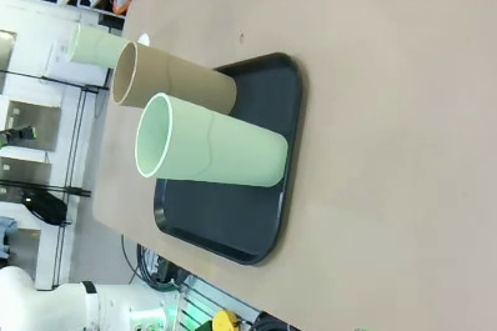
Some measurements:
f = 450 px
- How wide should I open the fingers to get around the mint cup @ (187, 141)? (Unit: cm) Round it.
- I'd estimate 7cm.
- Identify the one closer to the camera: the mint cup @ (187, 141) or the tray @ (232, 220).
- I'd say the mint cup.
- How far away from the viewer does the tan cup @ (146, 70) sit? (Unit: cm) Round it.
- That's 53cm.
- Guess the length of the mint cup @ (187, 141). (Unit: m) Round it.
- I'd say 0.17m.
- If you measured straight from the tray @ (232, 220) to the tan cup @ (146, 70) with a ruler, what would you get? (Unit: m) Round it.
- approx 0.22m
